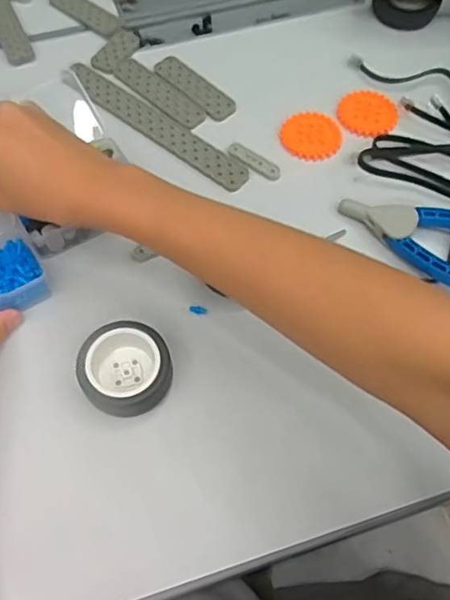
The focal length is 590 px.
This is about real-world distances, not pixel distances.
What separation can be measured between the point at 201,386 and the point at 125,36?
0.350 meters

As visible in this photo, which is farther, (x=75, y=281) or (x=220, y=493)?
(x=75, y=281)

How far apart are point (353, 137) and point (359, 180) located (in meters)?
0.044

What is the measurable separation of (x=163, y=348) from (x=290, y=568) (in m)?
0.259

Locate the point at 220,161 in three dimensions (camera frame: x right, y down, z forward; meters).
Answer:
(-0.003, -0.113, 0.483)

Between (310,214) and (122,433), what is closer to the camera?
(122,433)

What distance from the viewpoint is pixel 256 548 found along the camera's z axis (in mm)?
354

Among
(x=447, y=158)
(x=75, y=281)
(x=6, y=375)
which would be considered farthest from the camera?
(x=447, y=158)

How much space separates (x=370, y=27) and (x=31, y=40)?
12.63 inches

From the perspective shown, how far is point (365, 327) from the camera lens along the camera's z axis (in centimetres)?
28.8

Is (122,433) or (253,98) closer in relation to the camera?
(122,433)

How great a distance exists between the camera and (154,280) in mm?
434

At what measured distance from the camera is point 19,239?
0.421m

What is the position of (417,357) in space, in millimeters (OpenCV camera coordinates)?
(90, 27, 276)

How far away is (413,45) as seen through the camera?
557mm

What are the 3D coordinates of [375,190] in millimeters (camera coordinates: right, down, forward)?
(119, -86, 470)

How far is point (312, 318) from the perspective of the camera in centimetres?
30.5

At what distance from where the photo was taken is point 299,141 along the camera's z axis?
493mm

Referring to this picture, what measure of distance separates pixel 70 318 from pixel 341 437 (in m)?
0.206

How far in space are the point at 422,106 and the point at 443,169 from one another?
0.213 feet

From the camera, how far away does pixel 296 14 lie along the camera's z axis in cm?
58.2

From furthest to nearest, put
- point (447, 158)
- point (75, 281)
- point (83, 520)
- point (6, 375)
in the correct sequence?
point (447, 158) → point (75, 281) → point (6, 375) → point (83, 520)

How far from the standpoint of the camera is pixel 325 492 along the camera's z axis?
0.365 m
